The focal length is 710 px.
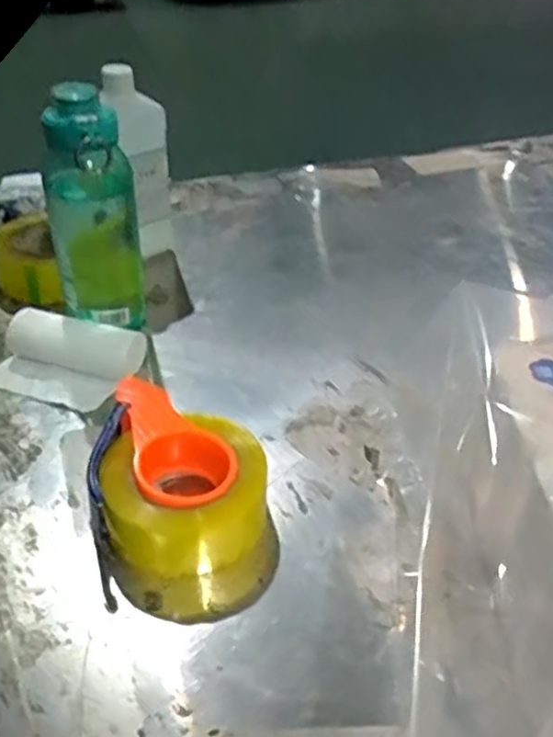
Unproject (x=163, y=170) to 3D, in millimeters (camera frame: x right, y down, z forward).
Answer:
(-136, -238, 860)

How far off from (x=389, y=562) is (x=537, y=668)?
13.0 cm

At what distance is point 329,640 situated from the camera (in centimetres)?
48.8

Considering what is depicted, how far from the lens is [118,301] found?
756mm

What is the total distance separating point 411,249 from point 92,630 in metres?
0.679

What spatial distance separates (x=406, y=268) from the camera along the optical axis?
0.939 m

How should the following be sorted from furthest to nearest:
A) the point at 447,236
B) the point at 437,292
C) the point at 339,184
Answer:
the point at 339,184
the point at 447,236
the point at 437,292

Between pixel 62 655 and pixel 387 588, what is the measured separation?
23.4 centimetres

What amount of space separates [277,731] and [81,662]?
14.0cm

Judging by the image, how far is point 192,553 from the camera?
531 mm

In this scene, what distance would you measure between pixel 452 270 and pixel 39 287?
0.514m

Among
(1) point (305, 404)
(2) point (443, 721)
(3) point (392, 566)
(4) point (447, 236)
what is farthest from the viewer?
(4) point (447, 236)

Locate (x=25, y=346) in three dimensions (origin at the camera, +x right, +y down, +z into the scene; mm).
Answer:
(-252, -22, 719)

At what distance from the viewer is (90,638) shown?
48.7 cm

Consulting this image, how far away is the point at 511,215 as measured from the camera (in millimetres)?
1033

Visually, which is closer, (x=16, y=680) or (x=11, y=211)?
(x=16, y=680)

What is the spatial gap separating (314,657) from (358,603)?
0.055m

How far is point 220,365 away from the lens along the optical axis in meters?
0.748

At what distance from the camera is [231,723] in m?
0.445

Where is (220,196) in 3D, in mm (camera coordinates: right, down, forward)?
(-85, -260, 1076)

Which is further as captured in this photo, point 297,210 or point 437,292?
point 297,210

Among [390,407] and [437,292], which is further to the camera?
[437,292]

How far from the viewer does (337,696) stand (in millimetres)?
457
